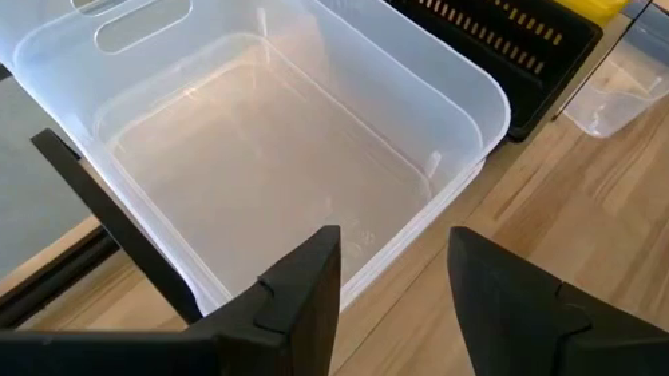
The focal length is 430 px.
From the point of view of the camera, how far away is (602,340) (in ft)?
0.18

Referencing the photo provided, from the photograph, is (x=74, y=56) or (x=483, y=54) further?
(x=483, y=54)

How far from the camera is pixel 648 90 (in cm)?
50.9

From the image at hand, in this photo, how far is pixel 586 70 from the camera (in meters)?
0.33

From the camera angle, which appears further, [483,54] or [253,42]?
[483,54]

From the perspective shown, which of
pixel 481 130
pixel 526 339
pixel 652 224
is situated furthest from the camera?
pixel 652 224

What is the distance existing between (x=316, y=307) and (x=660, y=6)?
29.65 inches

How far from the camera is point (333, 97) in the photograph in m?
0.27

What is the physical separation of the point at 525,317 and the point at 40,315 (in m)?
0.41

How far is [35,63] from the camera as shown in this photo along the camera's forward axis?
204mm

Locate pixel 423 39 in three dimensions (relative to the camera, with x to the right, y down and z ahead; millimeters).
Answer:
(39, -66, 187)

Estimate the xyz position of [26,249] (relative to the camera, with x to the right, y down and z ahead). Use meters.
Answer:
(-0.844, 0.168, 1.244)

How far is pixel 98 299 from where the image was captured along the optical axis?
37.6 centimetres

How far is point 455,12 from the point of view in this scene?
32.2 centimetres

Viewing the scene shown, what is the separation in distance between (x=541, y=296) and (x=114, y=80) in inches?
9.89

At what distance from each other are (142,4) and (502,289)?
0.24 m

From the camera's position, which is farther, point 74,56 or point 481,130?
point 74,56

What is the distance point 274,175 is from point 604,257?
0.34m

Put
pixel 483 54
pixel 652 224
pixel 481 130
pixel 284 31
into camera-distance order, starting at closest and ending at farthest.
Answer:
pixel 481 130 < pixel 284 31 < pixel 483 54 < pixel 652 224

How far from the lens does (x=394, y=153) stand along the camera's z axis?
0.26 meters

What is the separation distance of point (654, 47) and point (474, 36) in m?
0.36

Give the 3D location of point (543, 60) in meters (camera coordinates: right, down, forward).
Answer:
(0.149, -0.090, 0.294)

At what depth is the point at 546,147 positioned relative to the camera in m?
0.47
